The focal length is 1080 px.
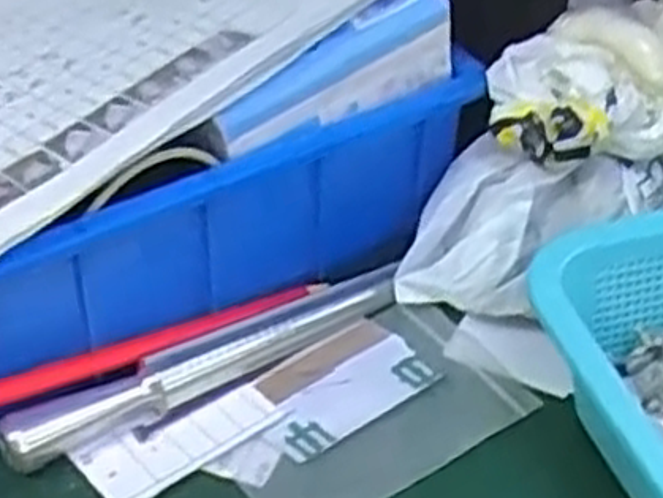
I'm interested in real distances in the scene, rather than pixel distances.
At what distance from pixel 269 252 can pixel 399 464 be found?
0.341 ft

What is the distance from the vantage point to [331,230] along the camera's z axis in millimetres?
467

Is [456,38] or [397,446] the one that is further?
[456,38]

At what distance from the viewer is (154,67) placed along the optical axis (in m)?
0.433

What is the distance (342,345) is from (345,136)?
0.089 m

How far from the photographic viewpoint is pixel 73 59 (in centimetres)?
45.9

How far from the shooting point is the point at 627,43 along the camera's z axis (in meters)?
0.444

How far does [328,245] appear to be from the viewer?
0.472 metres

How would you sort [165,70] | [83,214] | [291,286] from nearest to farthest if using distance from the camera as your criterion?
[83,214]
[165,70]
[291,286]

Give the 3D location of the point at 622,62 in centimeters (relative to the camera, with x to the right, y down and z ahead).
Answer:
(12.1, -7.7, 44.9)

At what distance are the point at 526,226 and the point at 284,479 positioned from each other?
147 millimetres

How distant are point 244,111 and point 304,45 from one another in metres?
0.038

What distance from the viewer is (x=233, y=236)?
431 millimetres

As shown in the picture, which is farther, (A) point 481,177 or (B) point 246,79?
(A) point 481,177

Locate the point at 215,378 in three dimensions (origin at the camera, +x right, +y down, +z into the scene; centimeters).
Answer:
(-4.7, 5.2, 43.7)

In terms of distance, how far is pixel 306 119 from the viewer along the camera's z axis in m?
0.436

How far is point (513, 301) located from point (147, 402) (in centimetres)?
15.6

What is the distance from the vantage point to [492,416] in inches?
16.99

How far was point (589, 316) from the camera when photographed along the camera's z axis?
0.403m

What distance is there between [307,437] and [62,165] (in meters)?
0.140

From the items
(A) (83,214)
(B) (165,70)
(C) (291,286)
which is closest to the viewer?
(A) (83,214)

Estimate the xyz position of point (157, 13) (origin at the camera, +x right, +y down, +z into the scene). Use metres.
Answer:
(-0.077, -0.104, 0.473)
